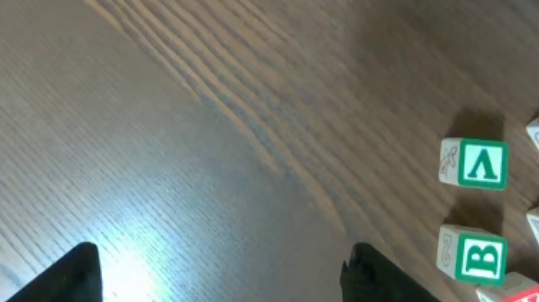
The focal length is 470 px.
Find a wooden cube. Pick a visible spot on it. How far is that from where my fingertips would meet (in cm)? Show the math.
Where the fingertips would meet: at (213, 271), depth ≈ 9.5 cm
Wooden cube: at (470, 248), depth ≈ 29.0 cm
Ahead = object depth - fingertip depth = 29.0 - 9.5 = 19.5 cm
Right of the fingertips ≈ 15.9 cm
Down from the fingertips ≈ 5.5 cm
Straight-line distance = √(ahead² + right² + down²) = √(19.5² + 15.9² + 5.5²) = 25.8 cm
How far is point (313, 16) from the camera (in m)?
0.339
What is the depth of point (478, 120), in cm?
32.4
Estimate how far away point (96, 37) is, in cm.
35.1
